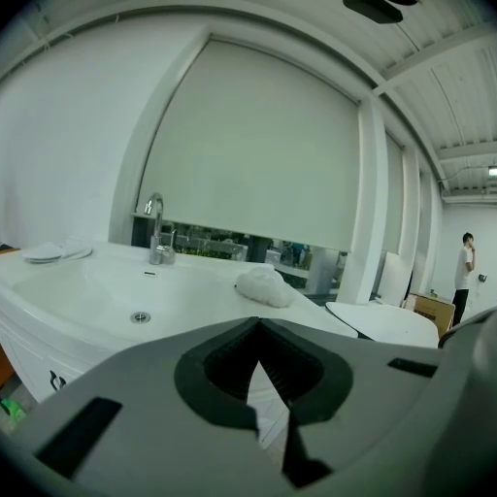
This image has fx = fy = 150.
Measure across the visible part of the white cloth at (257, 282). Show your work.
Actual size ~ 17.2 cm
Endpoints: (238, 276), (293, 295)
Size in the image = sqrt((293 - 238)**2 + (295 - 276)**2) = 58 px
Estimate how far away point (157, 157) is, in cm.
62.8
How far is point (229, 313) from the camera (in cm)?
33.1
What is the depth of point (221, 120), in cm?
69.9
